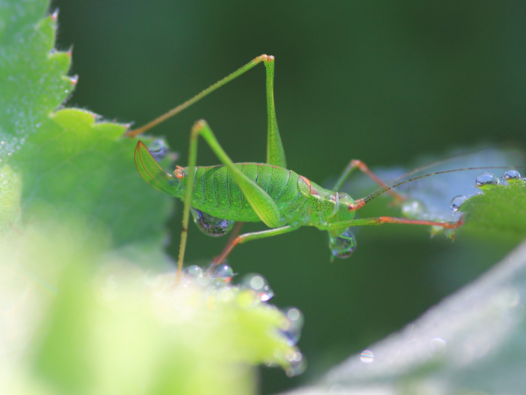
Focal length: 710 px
How long do you think the green katydid located at (x=259, y=188) is?
A: 0.7 cm
B: 2.5 cm
C: 1.3 cm
-> B
How far away from the viewer does the green katydid located at (x=259, y=188) sit?
A: 1.8 cm
B: 1.0 cm
C: 5.4 cm
D: 3.1 cm
-> C
